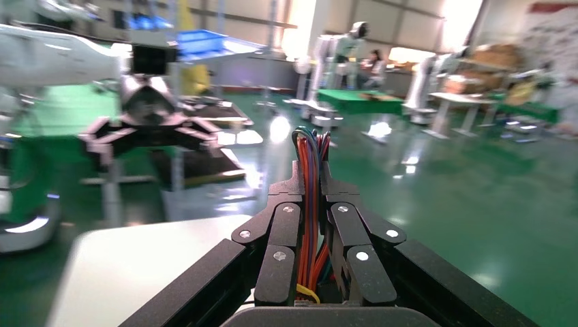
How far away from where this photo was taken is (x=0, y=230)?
149.8 centimetres

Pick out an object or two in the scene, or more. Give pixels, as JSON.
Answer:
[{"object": "wires", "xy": [310, 204]}]

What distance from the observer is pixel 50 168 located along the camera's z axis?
1315 mm
